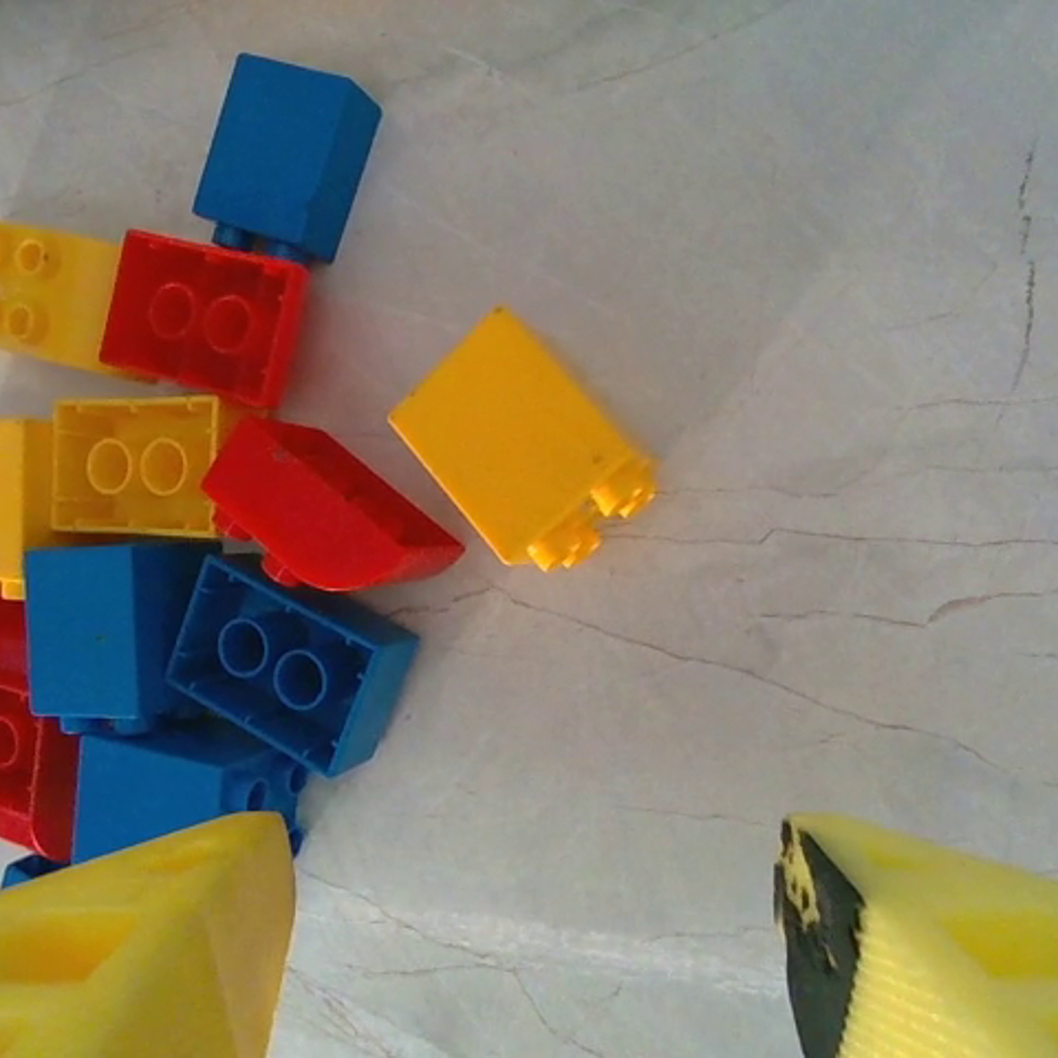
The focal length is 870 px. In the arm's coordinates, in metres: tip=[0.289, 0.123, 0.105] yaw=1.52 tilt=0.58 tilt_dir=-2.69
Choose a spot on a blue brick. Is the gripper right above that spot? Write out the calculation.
Blue brick: pixel (300, 666)
Spot straight below the gripper: (666, 712)
Offset right in the picture ≈ -0.078 m
Offset up in the picture ≈ 0.010 m
Picture right, in the arm's axes = (cos(yaw), sin(yaw)) = (cos(1.52), sin(1.52)) = (0.051, 0.999)
Picture up, in the arm's axes = (-sin(yaw), cos(yaw)) = (-0.999, 0.051)
Move = offset right × picture right + offset up × picture up = -0.078 × (0.051, 0.999) + 0.010 × (-0.999, 0.051) = (-0.014, -0.077) m
Goal = tip + move = (0.289, 0.123) + (-0.014, -0.077) = (0.275, 0.046) m
Distance to move = √((-0.014)² + (-0.077)²) = 0.078 m
Lined up (within 0.02 m)? 0.078 ≥ 0.02, so no
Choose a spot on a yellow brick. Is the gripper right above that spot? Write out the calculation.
Yellow brick: pixel (532, 461)
Spot straight below the gripper: (666, 712)
Offset right in the picture ≈ -0.019 m
Offset up in the picture ≈ 0.050 m
Picture right, in the arm's axes = (cos(yaw), sin(yaw)) = (cos(1.52), sin(1.52)) = (0.051, 0.999)
Picture up, in the arm's axes = (-sin(yaw), cos(yaw)) = (-0.999, 0.051)
Move = offset right × picture right + offset up × picture up = -0.019 × (0.051, 0.999) + 0.050 × (-0.999, 0.051) = (-0.051, -0.016) m
Goal = tip + move = (0.289, 0.123) + (-0.051, -0.016) = (0.238, 0.107) m
Distance to move = √((-0.051)² + (-0.016)²) = 0.053 m
Lined up (within 0.02 m)? 0.053 ≥ 0.02, so no
